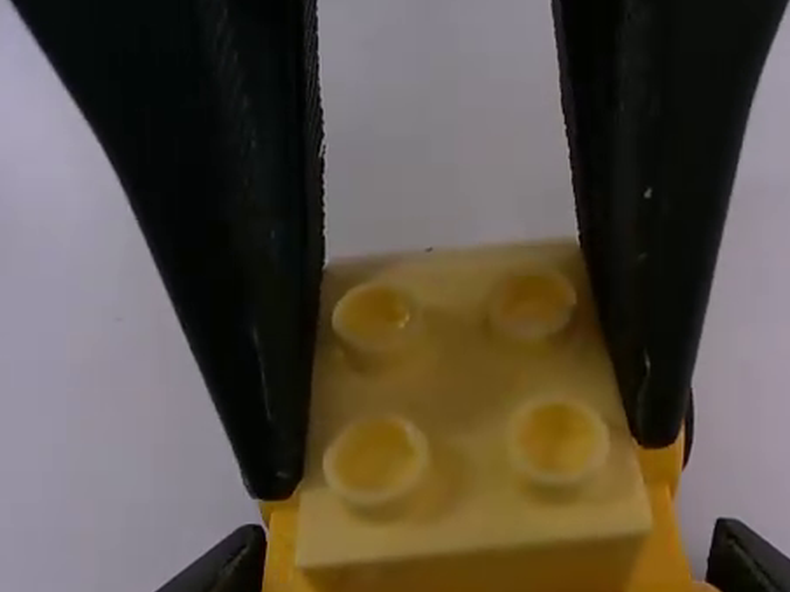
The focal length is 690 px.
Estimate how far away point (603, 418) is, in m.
0.07
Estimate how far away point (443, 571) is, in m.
0.07
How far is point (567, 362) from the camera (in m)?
0.08
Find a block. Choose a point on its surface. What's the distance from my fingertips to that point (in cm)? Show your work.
Where the fingertips would meet: pixel (493, 563), depth: about 9.5 cm
Block: pixel (472, 479), depth: about 7.1 cm
Ahead = object depth - fingertip depth = 7.1 - 9.5 = -2.4 cm
Right of the fingertips: about -0.2 cm
Down from the fingertips: about -1.8 cm
Total distance = sqrt(ahead^2 + right^2 + down^2) = sqrt((-2.4)^2 + (-0.2)^2 + (-1.8)^2) = 3.0 cm
